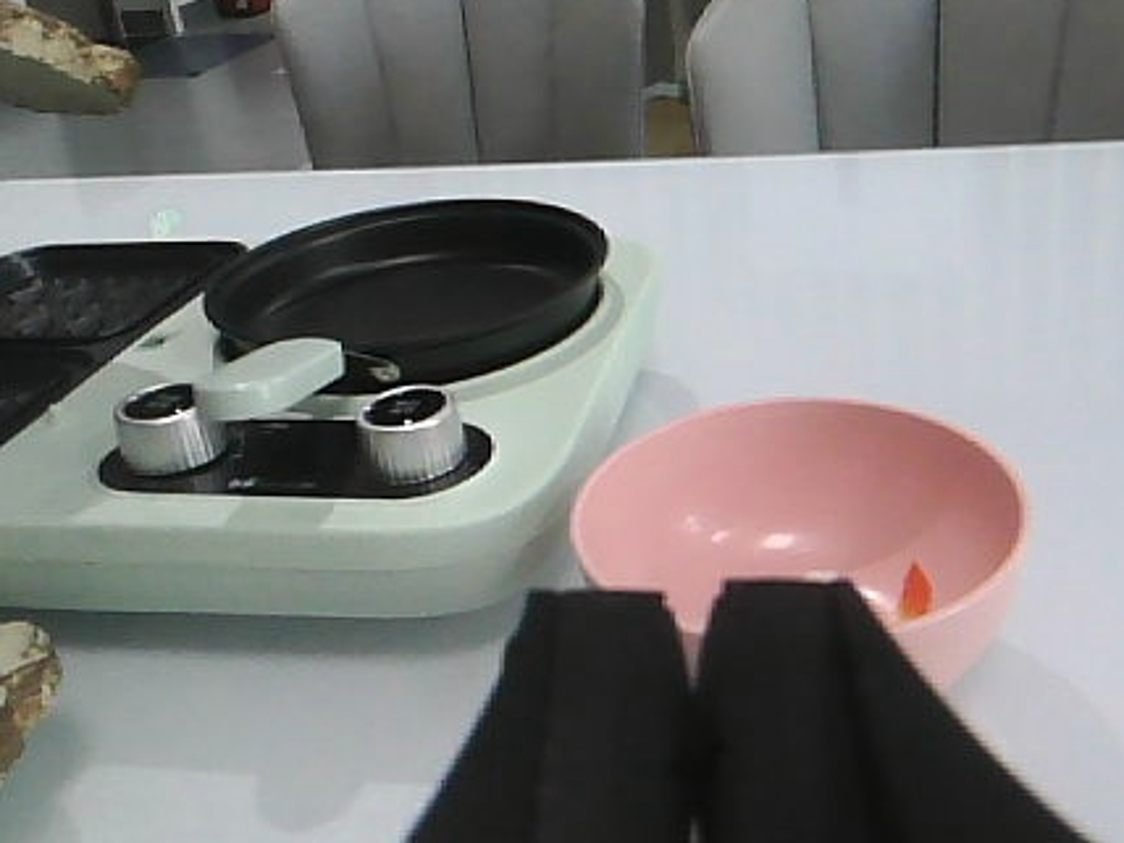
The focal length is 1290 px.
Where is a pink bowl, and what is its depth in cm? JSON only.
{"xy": [778, 489], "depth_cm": 43.2}
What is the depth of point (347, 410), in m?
0.45
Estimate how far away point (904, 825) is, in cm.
7.7
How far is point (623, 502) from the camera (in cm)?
40.1
